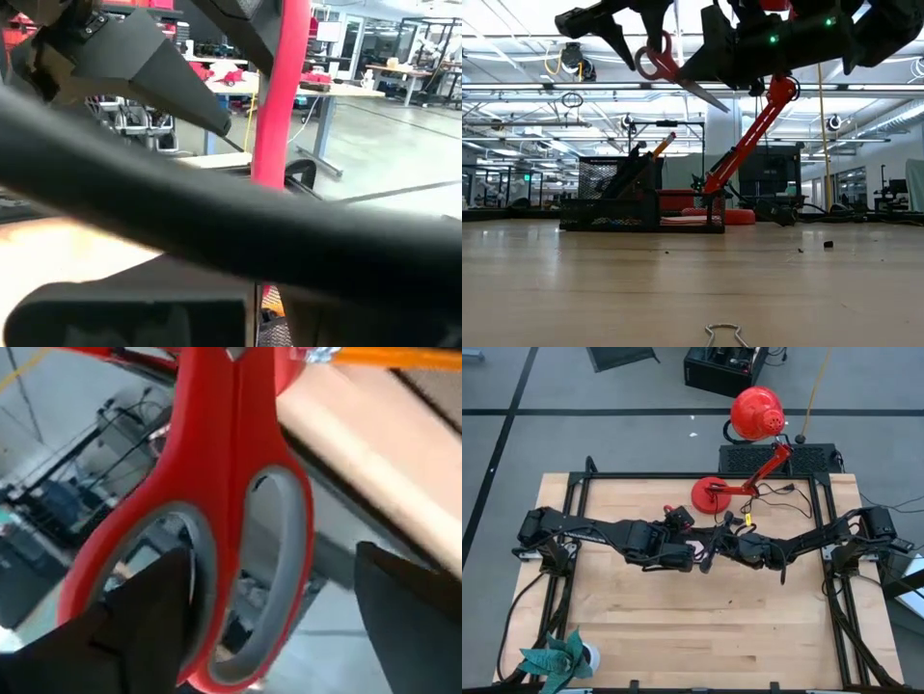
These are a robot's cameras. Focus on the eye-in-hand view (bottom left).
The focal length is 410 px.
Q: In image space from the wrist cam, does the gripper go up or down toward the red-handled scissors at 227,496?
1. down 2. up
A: 2.
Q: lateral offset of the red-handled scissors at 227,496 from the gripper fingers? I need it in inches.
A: 0.4 in left
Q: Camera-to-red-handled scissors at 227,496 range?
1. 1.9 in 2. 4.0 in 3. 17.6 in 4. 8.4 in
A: 2.
